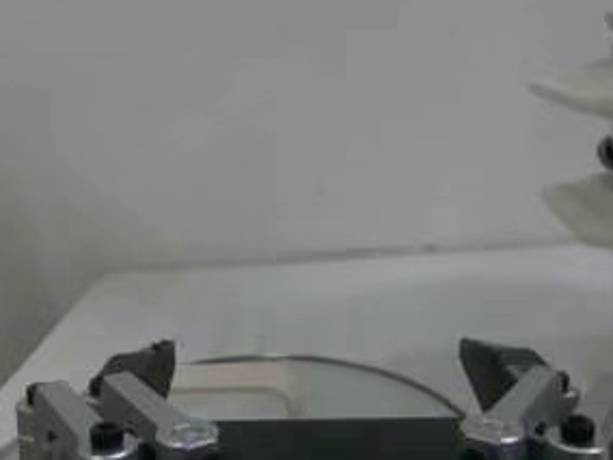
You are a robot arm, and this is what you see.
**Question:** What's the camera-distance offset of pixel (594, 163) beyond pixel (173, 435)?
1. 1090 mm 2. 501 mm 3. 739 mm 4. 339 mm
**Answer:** 2

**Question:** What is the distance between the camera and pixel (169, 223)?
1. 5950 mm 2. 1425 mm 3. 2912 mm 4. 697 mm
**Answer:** 4

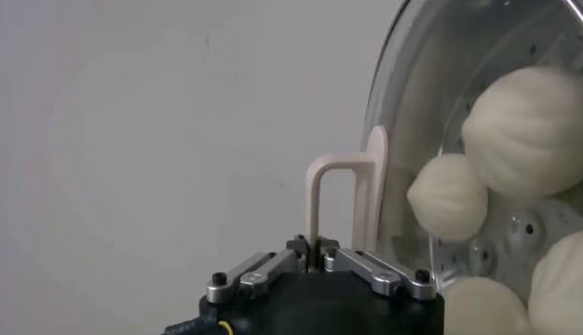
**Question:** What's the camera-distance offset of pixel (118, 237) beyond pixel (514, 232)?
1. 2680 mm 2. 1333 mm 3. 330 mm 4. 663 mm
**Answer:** 3

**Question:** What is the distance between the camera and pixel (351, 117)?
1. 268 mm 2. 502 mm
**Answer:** 2

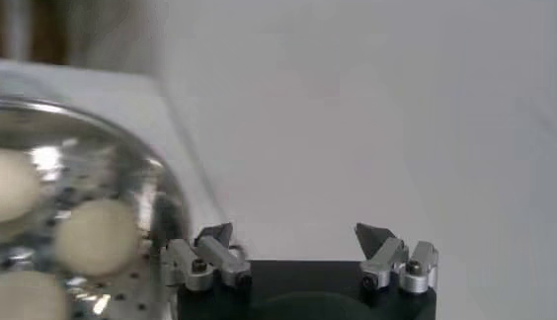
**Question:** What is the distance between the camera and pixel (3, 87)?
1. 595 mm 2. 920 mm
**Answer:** 1

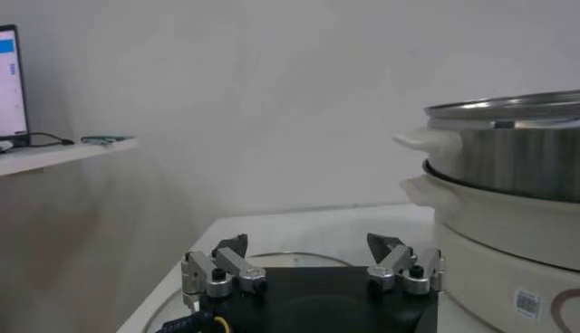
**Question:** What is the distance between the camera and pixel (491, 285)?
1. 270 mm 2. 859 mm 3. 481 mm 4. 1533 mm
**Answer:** 1

